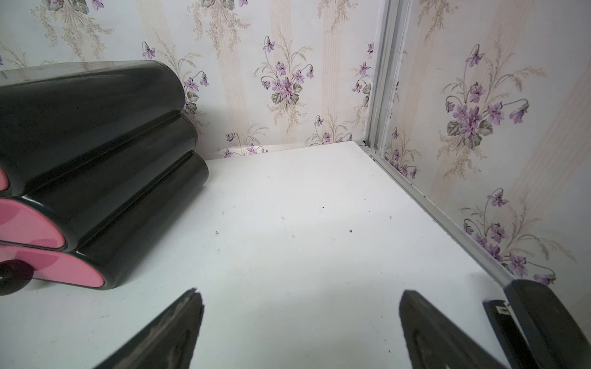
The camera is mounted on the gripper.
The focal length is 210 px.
Operator: please estimate depth for the black drawer at x=95, y=143
Robot: Depth: 18.9 cm.
Operator: please estimate depth for the spot at pixel x=395, y=158
Robot: Depth: 48.2 cm.
Operator: please estimate depth for the spot at pixel x=231, y=191
Robot: Depth: 35.7 cm.
Operator: please estimate depth for the spot at pixel x=510, y=144
Robot: Depth: 26.0 cm.
Operator: please estimate depth for the spot at pixel x=183, y=139
Robot: Depth: 28.9 cm.
